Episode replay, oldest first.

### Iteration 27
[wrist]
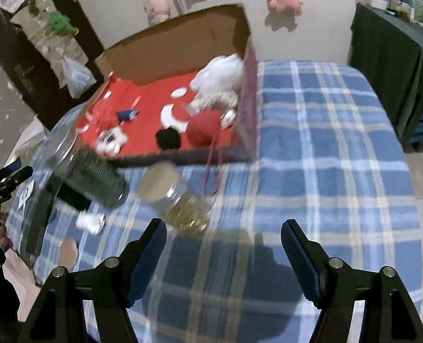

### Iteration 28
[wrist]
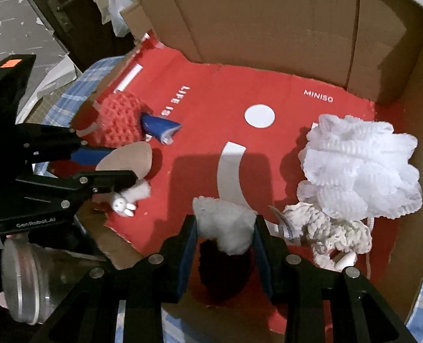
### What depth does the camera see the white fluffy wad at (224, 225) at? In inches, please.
About 4.4 in

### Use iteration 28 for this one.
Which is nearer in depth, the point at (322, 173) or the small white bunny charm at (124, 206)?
The point at (322, 173)

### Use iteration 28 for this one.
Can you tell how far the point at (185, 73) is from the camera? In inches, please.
About 10.9 in

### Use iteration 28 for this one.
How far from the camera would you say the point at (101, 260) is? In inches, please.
About 5.5 in

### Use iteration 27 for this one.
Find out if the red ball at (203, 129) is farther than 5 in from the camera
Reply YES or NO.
YES

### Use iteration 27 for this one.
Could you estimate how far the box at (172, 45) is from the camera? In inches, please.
About 14.2 in

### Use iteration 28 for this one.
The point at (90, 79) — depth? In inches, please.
About 16.9 in

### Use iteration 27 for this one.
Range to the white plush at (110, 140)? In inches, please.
About 12.7 in

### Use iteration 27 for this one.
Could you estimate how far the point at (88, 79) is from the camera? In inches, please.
About 41.9 in

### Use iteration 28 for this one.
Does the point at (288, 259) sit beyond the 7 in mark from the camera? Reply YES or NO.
NO

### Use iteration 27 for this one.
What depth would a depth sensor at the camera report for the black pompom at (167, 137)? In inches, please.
About 10.4 in

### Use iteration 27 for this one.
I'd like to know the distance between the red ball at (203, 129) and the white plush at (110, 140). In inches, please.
About 7.6 in

